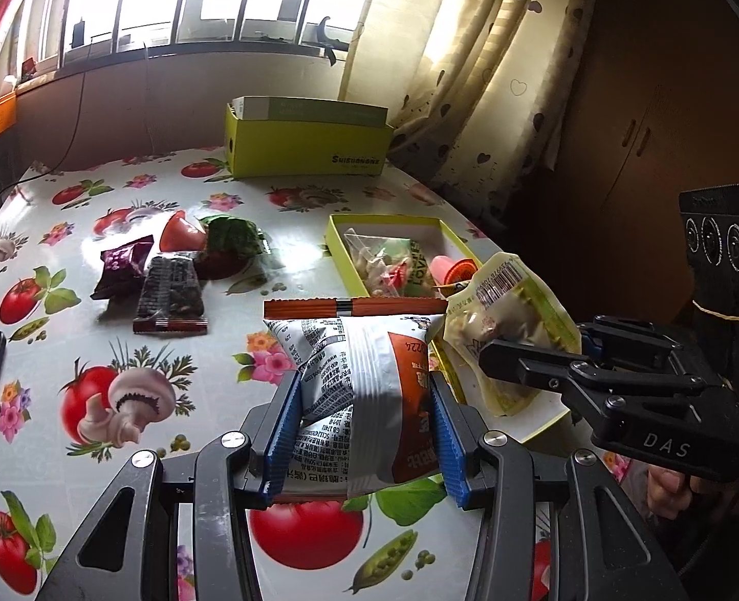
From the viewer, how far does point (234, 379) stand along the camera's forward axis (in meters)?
0.208

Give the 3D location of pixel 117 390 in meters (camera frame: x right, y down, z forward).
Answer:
(-0.182, 0.066, 0.167)

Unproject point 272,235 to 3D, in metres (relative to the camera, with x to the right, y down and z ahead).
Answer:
(-0.111, -0.074, 0.341)

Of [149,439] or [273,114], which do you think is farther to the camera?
[273,114]

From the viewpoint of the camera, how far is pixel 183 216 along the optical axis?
27.5 centimetres

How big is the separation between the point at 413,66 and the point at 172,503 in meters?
0.752

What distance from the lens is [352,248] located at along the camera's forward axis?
11.02 inches

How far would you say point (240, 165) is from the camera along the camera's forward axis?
41.9 cm

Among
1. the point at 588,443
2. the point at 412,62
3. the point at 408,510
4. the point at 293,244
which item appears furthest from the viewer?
the point at 412,62

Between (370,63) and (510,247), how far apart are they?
80.3 centimetres

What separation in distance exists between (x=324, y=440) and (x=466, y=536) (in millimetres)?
157

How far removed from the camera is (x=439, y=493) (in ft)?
0.601

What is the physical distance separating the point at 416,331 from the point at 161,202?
400 mm

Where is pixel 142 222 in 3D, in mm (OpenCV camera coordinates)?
(-277, -96, 303)

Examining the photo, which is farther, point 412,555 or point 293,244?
point 293,244

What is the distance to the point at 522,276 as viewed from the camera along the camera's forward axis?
0.138 meters

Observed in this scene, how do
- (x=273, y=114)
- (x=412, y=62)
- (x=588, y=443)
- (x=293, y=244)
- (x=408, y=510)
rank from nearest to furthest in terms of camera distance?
(x=408, y=510) → (x=588, y=443) → (x=293, y=244) → (x=273, y=114) → (x=412, y=62)

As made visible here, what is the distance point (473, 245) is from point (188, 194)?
41.7 centimetres

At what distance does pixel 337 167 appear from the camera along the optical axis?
0.504 metres

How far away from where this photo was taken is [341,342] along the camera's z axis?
10.7 cm

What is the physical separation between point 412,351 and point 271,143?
1.413ft

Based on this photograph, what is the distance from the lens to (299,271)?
1.014 feet
